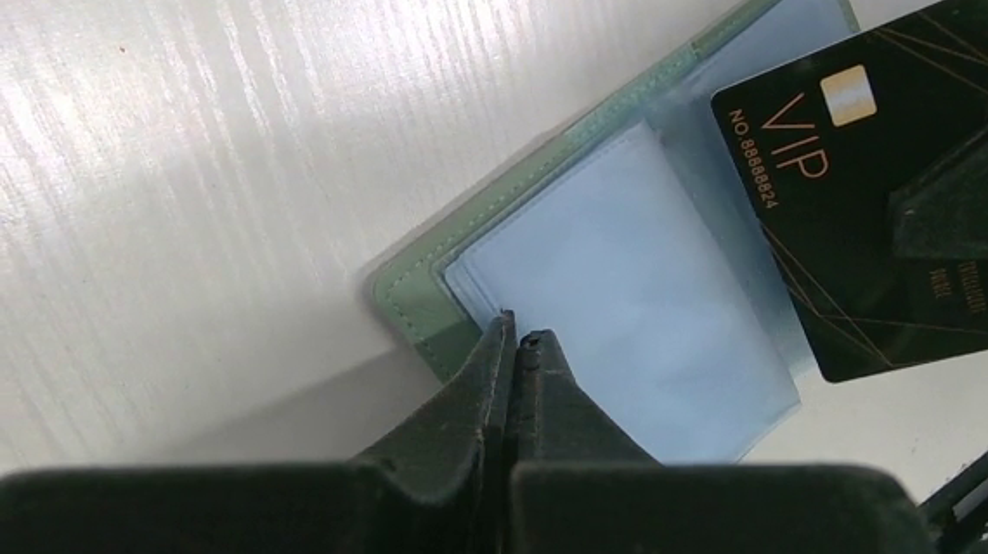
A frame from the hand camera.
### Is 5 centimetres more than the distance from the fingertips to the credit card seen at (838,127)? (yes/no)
No

